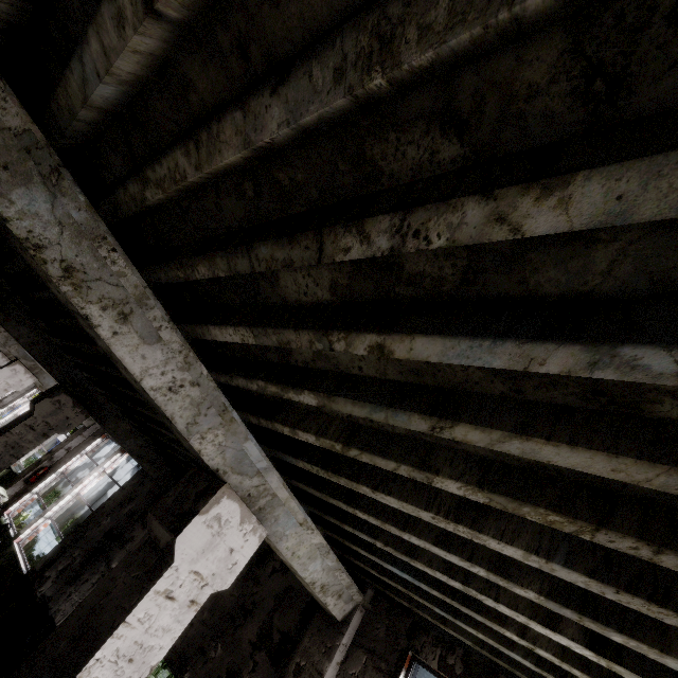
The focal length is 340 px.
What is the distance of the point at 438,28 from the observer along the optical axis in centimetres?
83

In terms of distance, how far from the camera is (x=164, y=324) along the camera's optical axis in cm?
248

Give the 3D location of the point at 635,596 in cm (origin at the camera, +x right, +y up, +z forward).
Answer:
(149, -130, 171)

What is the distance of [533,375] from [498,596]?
7.62 feet

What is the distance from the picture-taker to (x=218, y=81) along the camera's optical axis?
1.46 m

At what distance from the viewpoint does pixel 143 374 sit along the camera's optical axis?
99.7 inches

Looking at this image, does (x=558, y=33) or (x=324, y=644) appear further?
(x=324, y=644)

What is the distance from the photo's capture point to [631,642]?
197cm

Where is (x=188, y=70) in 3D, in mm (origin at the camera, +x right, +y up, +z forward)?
(-674, 1199, 1514)

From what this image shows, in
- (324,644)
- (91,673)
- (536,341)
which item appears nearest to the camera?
(536,341)

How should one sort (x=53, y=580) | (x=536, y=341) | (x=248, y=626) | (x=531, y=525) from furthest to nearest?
(x=53, y=580), (x=248, y=626), (x=531, y=525), (x=536, y=341)

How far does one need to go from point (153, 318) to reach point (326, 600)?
411cm

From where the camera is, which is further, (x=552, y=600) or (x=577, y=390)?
(x=552, y=600)

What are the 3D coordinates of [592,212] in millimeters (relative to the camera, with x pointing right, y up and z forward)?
(657, 328, 878)

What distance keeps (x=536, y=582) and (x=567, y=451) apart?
1523 mm

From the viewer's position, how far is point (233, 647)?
197 inches

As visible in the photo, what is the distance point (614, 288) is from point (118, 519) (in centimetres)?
992

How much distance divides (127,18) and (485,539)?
3.23 m

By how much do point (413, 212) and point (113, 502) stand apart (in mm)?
10710

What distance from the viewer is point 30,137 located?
189 centimetres

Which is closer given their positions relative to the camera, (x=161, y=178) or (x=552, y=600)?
(x=161, y=178)

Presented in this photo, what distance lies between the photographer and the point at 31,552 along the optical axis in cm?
1184

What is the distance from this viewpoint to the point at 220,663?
488 cm
